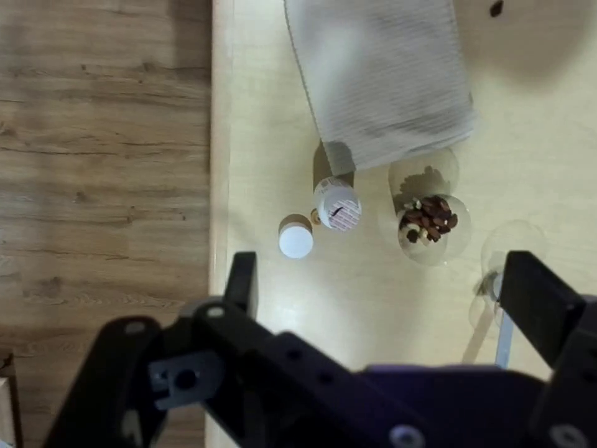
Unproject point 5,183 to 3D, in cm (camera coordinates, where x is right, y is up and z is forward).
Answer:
(-85.7, 11.7, 133.5)

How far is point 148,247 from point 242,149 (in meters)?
0.962

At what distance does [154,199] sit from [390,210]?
37.73 inches

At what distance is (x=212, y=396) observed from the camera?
116 millimetres

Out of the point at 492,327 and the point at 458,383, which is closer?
the point at 458,383

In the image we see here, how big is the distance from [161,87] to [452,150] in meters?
0.959

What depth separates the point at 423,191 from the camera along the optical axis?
23.15 inches

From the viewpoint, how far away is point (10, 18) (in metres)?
1.211

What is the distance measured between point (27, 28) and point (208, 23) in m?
0.481

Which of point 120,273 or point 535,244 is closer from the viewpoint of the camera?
point 535,244

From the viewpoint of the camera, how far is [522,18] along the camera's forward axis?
20.92 inches

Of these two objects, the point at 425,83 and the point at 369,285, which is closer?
the point at 425,83

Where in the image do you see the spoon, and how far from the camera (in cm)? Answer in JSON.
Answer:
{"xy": [504, 338], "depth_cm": 65.2}

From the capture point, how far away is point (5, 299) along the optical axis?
143.6 centimetres

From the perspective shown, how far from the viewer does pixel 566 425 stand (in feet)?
0.233

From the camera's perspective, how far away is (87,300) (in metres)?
1.453

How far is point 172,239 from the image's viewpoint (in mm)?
1414

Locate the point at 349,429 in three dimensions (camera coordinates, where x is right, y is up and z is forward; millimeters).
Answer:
(8, -32, 71)
